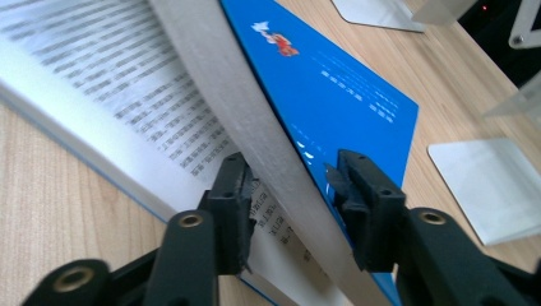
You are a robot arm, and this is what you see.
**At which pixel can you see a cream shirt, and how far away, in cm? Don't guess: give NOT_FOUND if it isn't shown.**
NOT_FOUND

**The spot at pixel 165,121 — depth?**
~15 centimetres

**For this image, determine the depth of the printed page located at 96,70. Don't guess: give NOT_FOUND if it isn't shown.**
~15 centimetres

